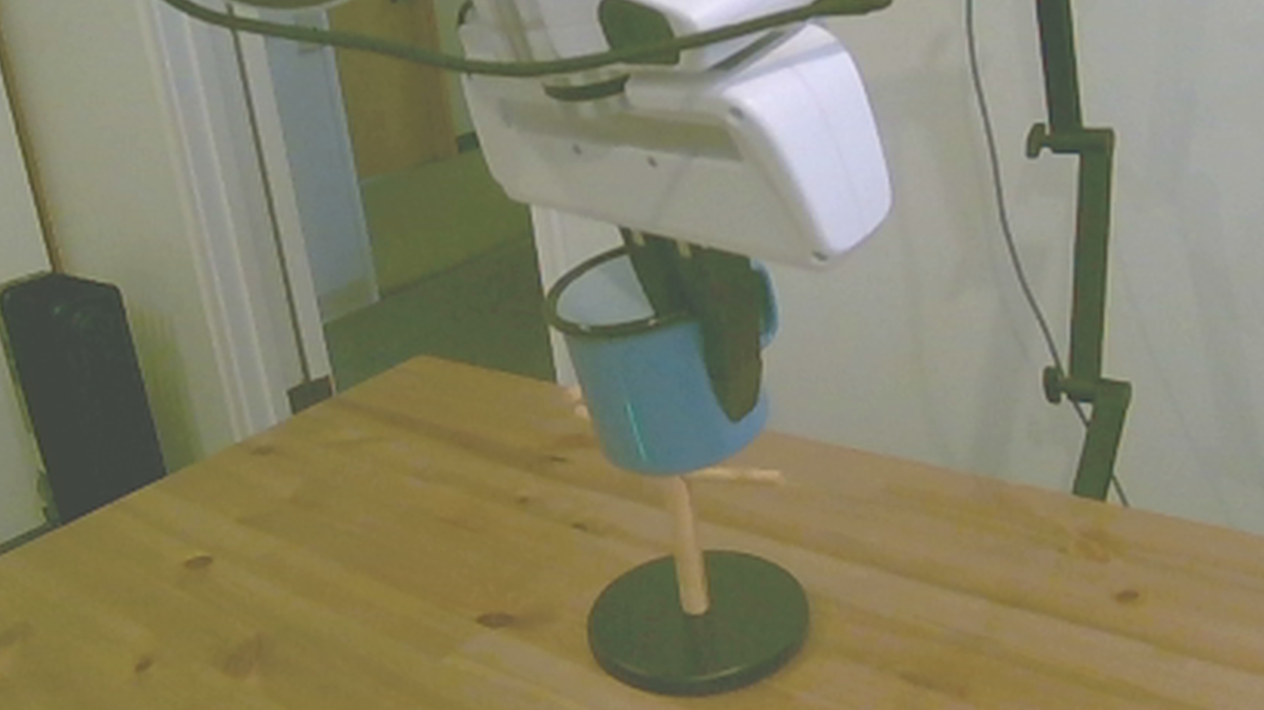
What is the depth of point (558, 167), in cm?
49.5
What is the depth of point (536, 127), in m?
0.492
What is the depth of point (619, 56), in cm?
39.6
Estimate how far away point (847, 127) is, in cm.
39.0
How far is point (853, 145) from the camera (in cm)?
39.2
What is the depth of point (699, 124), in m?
0.414
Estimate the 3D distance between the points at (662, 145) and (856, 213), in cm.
7.6
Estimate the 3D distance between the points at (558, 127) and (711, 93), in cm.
10.8
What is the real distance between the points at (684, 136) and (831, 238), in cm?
6.6
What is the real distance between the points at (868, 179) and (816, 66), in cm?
4.3
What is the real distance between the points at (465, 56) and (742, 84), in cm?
16.8
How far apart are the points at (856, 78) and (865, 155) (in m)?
0.025
